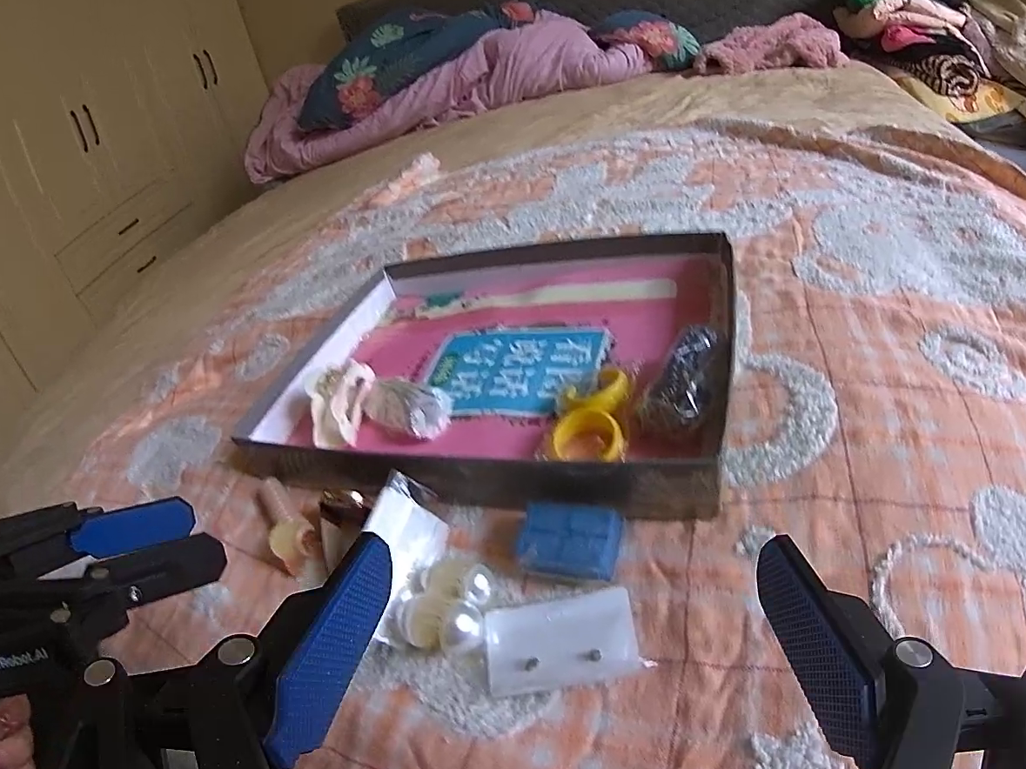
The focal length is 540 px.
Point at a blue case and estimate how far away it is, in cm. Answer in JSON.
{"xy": [571, 543], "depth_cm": 22.2}
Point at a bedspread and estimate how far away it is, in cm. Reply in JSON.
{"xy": [987, 429], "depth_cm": 21.8}
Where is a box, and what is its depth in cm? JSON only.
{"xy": [639, 287], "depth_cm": 39.5}
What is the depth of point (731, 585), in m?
0.207
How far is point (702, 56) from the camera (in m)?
1.164
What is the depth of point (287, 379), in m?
0.351
